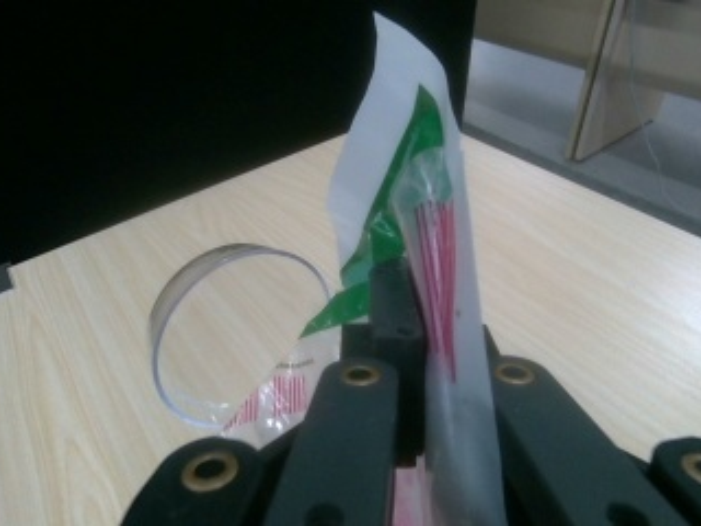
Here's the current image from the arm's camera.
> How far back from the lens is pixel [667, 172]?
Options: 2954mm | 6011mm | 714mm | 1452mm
1452mm
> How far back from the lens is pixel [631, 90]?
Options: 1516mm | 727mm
1516mm
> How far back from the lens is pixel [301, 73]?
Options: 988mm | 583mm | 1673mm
988mm
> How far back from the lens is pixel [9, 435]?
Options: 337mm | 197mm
337mm
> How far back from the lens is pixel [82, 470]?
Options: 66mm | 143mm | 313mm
313mm
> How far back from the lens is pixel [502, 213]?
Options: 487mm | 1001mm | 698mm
487mm
